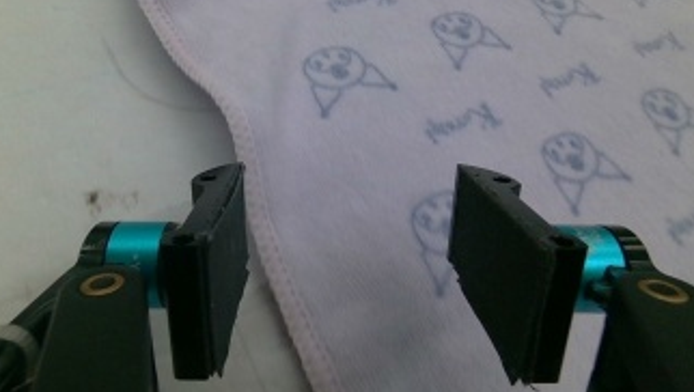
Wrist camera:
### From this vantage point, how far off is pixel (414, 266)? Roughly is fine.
11 centimetres.

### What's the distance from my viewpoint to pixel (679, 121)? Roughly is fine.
19 centimetres.

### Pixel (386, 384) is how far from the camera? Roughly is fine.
11 centimetres.

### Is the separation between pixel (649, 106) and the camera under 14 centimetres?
No.

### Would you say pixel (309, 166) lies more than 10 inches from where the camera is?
No.

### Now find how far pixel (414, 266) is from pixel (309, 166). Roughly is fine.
4 centimetres.

